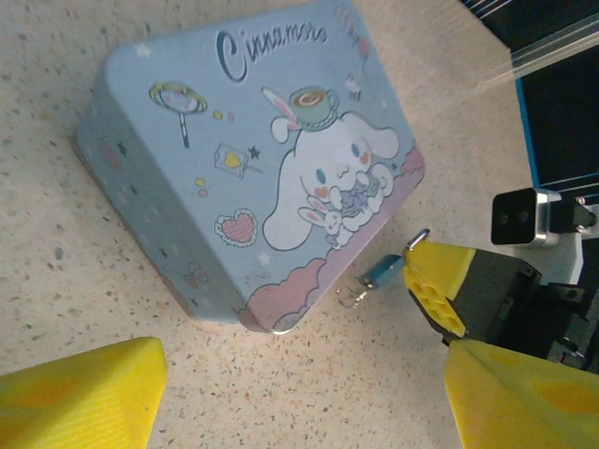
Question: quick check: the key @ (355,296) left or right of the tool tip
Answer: Right

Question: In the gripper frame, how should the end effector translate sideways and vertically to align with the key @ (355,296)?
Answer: Right: 1.6 inches; down: 4.5 inches

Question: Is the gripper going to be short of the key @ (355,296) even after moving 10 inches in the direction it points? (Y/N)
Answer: N

